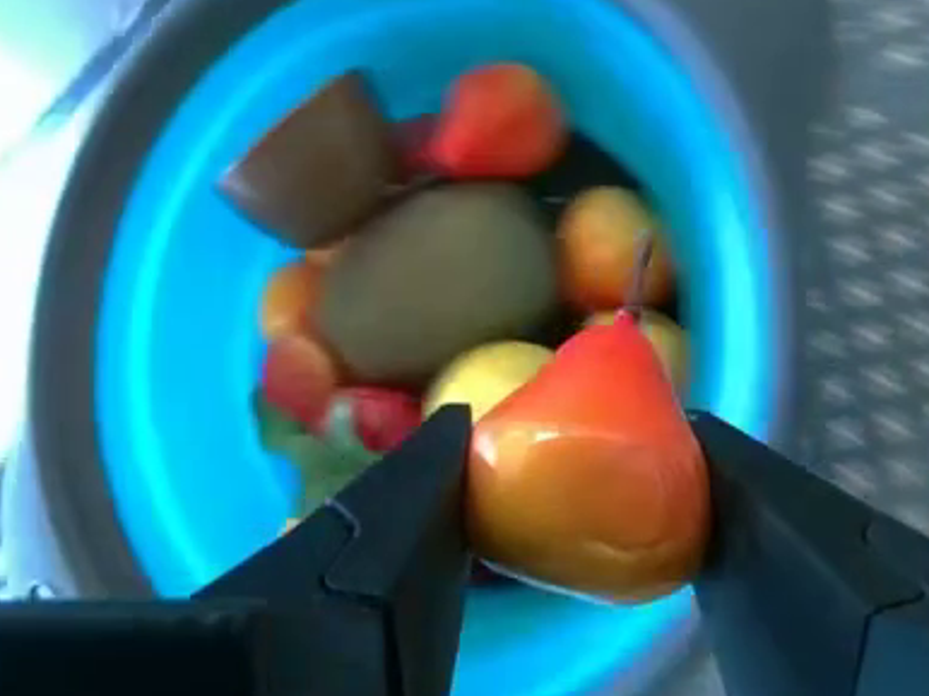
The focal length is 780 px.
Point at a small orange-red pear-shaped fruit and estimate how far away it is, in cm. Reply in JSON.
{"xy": [586, 468], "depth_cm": 7.8}
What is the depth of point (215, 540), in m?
0.214
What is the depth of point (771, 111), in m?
0.131
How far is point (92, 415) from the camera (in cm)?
21.3
